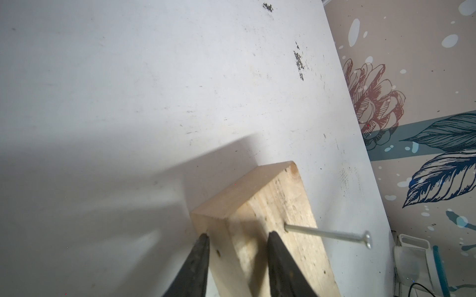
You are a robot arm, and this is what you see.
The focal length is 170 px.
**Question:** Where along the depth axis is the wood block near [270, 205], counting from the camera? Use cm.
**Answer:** 10.3 cm

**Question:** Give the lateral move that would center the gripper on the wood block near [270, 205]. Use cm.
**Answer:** Right by 2.1 cm

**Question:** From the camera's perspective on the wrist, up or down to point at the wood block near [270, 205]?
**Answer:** Up

